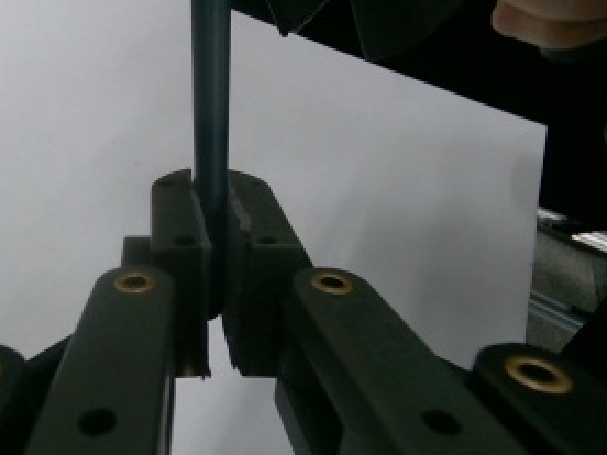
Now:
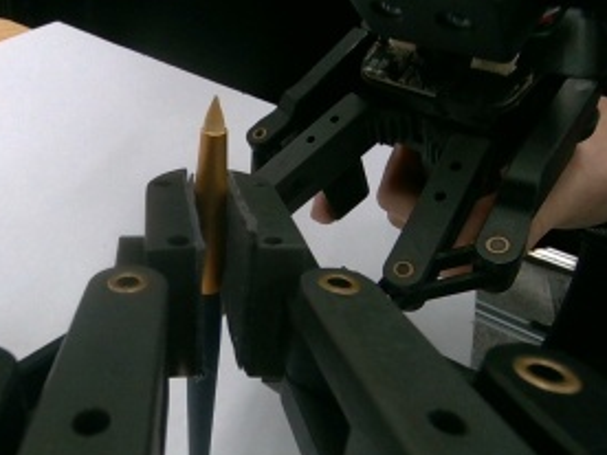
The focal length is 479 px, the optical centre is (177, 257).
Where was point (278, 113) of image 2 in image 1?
moved
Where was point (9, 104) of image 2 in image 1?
[41, 27]
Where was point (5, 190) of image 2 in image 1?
[34, 105]
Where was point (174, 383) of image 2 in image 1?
hidden
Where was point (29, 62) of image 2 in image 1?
out of view
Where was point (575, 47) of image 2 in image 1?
out of view
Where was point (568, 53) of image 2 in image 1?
out of view
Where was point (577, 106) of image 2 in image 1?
out of view
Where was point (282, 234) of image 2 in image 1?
on the gripper
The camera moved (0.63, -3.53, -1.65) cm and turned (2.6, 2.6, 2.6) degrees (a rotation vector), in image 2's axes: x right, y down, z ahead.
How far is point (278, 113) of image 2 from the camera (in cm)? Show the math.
Match in image 1: it moved, so can't triangulate
Depth ≈ 17.7 cm
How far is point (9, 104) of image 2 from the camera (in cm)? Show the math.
Match in image 1: (41, 27)
Lens distortion: small
With the camera's turn undone = (41, 27) rotated by (-2.6, -2.6, -2.6) degrees = (10, 57)
Shift in y = 57 − 104 = -47 px
Pixels from centre = 57 − 257 = -200 px
Depth = (focal length × move down − pixels from centre × move ahead) ÷ shift = (479 × (-3.53) − (-200) × (-1.65)) ÷ (-47) = (-1690.87 − 330) ÷ (-47) = -2020.87 ÷ (-47) = 43.0 cm
